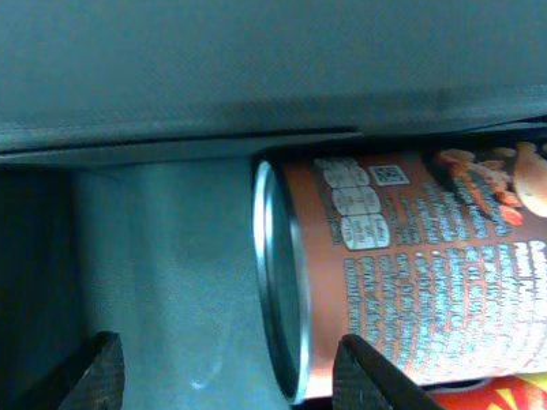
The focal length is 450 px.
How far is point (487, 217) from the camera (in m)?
0.101
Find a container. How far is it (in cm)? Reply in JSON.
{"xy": [463, 254], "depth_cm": 9.8}
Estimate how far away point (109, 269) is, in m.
0.160
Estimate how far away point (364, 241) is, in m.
0.098
